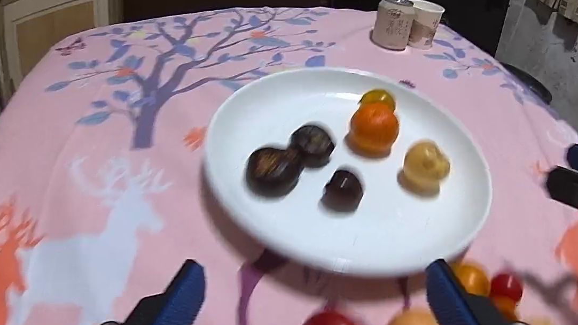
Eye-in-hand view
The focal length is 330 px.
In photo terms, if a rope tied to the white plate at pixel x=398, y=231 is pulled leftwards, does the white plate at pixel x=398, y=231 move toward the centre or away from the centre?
toward the centre
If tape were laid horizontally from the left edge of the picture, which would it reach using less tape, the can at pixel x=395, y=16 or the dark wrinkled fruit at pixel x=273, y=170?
the dark wrinkled fruit
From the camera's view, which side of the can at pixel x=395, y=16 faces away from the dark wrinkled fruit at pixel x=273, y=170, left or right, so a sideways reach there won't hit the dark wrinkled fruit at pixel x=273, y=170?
right
